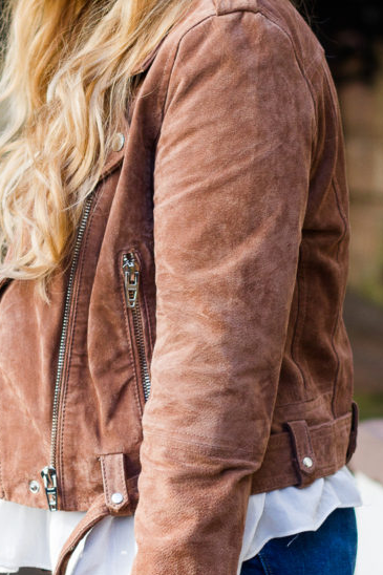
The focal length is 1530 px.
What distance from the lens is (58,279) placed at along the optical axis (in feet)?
5.44

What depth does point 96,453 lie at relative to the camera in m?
1.64

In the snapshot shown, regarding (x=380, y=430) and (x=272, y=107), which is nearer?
(x=272, y=107)

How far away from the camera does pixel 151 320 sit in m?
1.63

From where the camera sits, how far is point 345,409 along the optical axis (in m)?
1.78

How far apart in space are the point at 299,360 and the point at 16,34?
55 cm

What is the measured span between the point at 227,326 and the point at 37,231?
26cm

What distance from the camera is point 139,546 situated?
1.54m

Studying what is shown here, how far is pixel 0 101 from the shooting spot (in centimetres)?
187

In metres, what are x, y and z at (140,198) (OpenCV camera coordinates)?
(-0.05, -0.09, 1.64)

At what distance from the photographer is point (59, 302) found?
1.66 metres

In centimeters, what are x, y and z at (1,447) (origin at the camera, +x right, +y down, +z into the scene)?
(-22, 18, 174)

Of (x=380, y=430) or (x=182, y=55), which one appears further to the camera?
(x=380, y=430)

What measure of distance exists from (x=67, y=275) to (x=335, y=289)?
1.01ft

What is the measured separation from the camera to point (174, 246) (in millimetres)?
1546

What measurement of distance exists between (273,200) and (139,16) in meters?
0.29

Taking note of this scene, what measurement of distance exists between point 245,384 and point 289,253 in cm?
14

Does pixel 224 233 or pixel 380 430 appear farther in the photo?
pixel 380 430

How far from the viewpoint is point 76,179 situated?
1.66 meters

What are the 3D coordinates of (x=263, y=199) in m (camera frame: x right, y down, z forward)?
(0.07, -0.09, 1.54)

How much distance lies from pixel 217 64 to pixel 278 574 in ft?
1.79
